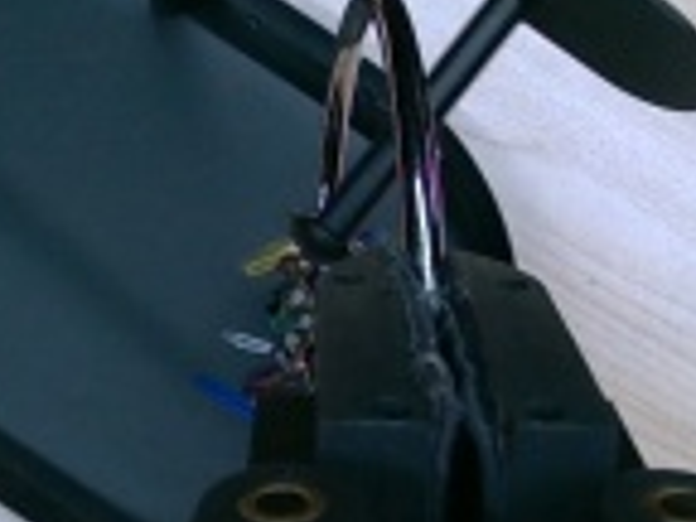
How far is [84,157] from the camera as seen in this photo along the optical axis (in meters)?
0.315

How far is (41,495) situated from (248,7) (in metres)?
0.156

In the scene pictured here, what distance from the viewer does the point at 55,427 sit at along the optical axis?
0.307 m

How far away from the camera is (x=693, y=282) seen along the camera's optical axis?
0.317 m

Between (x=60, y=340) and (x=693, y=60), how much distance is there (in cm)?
23.0

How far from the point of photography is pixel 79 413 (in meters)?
0.307

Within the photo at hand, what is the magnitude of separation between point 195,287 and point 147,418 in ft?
0.135

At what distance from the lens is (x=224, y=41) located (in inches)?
12.53

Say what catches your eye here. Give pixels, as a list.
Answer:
- thin metal key ring (408, 128)

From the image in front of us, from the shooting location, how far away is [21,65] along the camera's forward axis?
31.7 cm

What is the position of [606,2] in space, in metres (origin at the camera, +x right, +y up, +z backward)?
(0.030, 0.030, -0.124)

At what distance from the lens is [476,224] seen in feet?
1.005

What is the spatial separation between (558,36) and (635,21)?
0.049ft

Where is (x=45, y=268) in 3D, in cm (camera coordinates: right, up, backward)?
(-9.0, -0.2, -31.2)

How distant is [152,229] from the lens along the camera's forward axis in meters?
0.313
